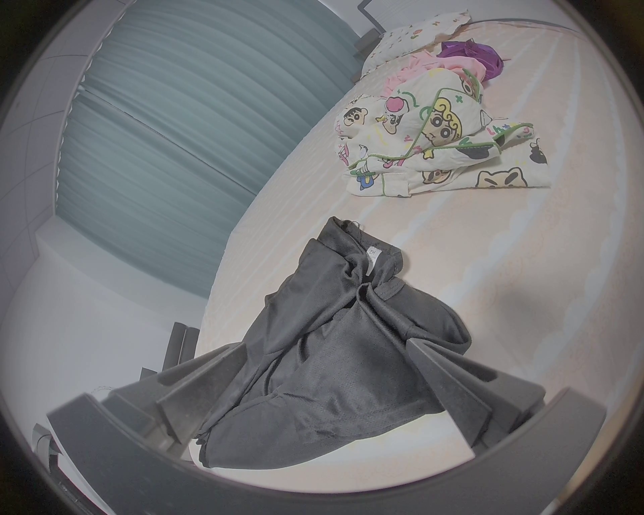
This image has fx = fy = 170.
1. Camera-to-pixel (355, 185) range?
Roughly 0.252 m.
2. Compute the depth of pixel (356, 203) in camera coordinates.
Roughly 0.256 m.
3. does the camera sit more than 0.26 m from pixel (342, 350)
Yes or no?
No.
4. I'd like the distance from the camera to pixel (184, 176).
Roughly 1.218 m.
5. What's the depth of pixel (200, 288) in this frame?
Roughly 2.069 m.
6. Tell me: pixel (171, 295) or pixel (250, 294), which is nearer the camera?
Pixel (250, 294).
7. Measure how far pixel (342, 350) and pixel (171, 295) are from each other.
Roughly 2.639 m.
